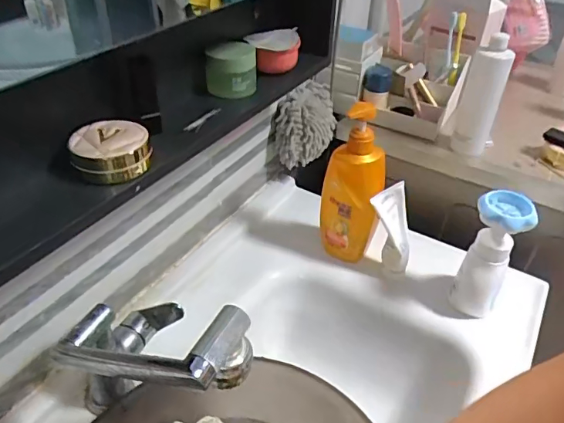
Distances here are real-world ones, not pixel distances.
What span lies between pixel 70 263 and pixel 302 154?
451 millimetres

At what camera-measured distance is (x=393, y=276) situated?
0.749 m

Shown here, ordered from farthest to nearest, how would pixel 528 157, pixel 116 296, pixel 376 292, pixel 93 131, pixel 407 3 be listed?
pixel 407 3 → pixel 528 157 → pixel 376 292 → pixel 116 296 → pixel 93 131

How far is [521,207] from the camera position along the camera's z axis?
61.9cm

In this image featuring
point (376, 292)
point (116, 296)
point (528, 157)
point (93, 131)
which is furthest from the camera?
point (528, 157)

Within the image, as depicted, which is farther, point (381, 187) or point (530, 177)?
point (530, 177)

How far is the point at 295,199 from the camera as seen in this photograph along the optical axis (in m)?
0.913

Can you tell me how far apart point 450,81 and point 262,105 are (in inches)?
18.53

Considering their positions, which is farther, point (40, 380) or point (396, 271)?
point (396, 271)

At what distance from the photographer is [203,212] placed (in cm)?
74.6

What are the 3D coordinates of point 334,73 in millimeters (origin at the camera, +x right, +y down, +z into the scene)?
(97, -253, 859)

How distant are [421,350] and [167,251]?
408mm

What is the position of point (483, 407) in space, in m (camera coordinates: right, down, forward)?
(0.147, 0.144, 0.342)

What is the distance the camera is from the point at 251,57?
569mm

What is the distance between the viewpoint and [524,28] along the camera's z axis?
3.169 ft

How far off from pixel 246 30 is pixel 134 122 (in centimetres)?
28.1

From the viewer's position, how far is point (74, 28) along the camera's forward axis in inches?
100.08

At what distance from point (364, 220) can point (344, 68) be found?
30.7 centimetres

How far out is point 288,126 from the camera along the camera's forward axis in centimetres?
80.4

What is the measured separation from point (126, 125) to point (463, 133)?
59.9 cm

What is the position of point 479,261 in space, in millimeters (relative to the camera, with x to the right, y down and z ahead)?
(279, 70, 660)

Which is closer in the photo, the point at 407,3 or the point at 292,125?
the point at 292,125

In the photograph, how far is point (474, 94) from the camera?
30.45 inches
